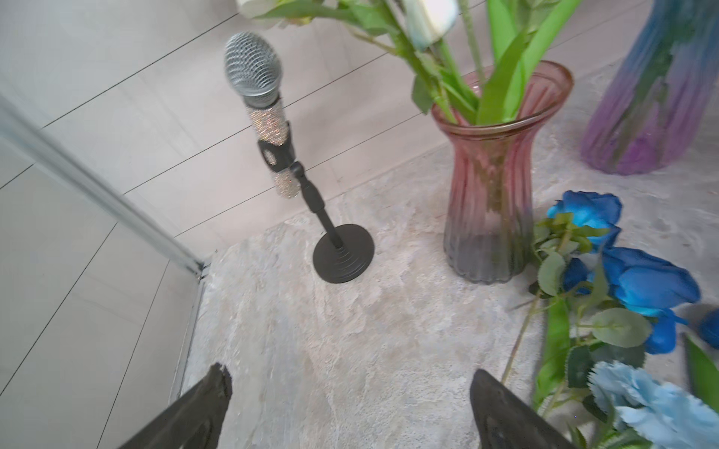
The pink vase seen at <490, 183>: less than 30 cm from camera? True or false?
true
Farther one, the surface at <579, 222> or the surface at <98, 290>?
the surface at <98, 290>
Please estimate how far the surface at <82, 430> lies from the pink vase seen at <490, 183>. (in centimetres)
55.5 cm
Which of the surface at <366, 165> and the surface at <272, 279> is at the front, depth-wise?
the surface at <272, 279>
So how far away from us is the surface at <272, 418> in this picture, in centimetres?
32.2 cm
distance from camera to the surface at <233, 112>, in centimetres?
43.9 cm
